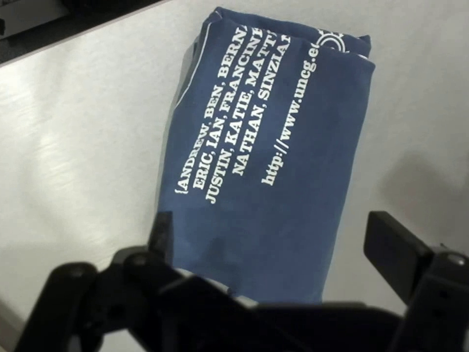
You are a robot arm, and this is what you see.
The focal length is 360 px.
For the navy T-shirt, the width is 0.170 m.
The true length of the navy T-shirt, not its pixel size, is 0.248 m.
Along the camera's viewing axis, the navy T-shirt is 0.313 m out.
